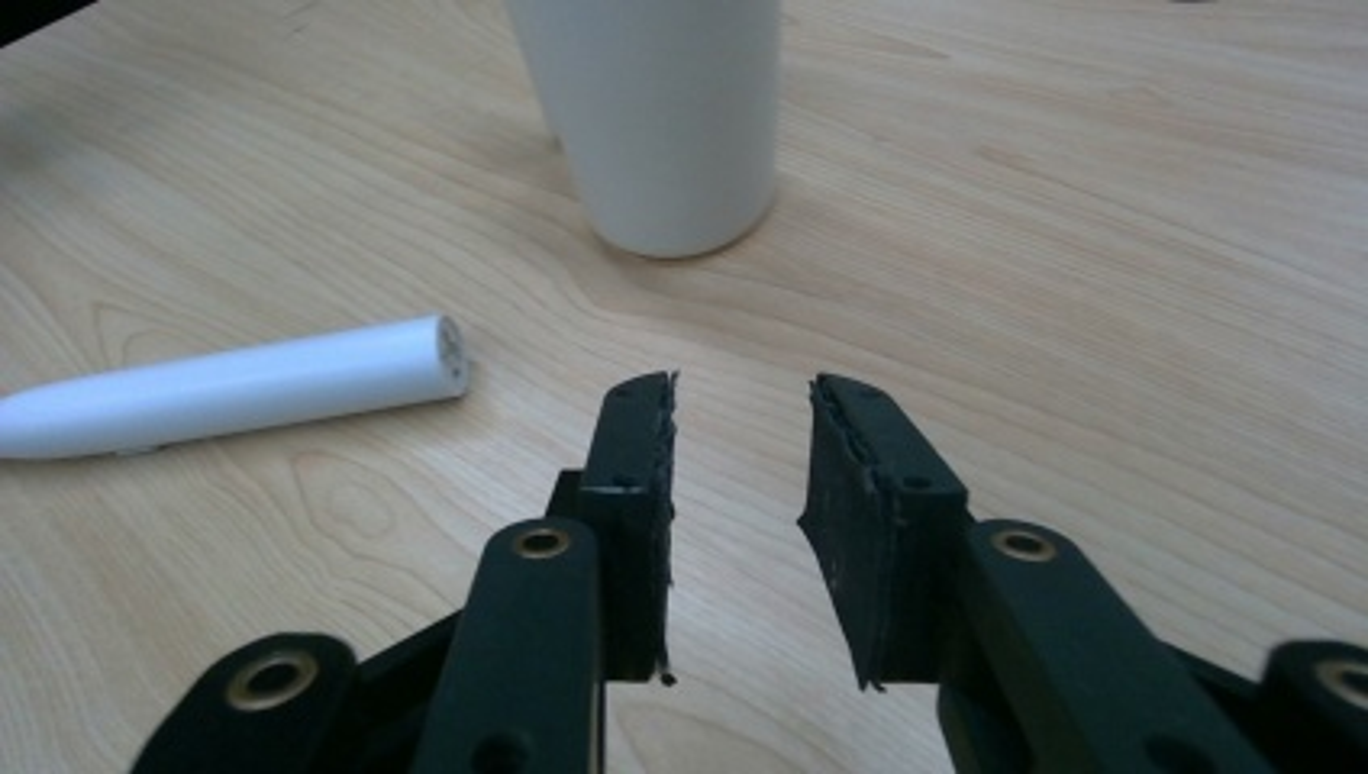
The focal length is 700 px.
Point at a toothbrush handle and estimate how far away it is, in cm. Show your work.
Position in the image: (243, 388)
Edge pixels: (226, 352), (239, 429)
Size in pixels = √((239 - 226)² + (429 - 352)²) = 78 px
True size ≈ 2.3 cm
Depth = focal length · true size / size in pixels = 700 · 2.3 / 78 = 20.6 cm
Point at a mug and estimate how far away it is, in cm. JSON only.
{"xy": [659, 111], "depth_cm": 19.1}
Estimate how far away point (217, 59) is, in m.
0.37
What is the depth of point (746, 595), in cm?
16.8
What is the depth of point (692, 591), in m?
0.17
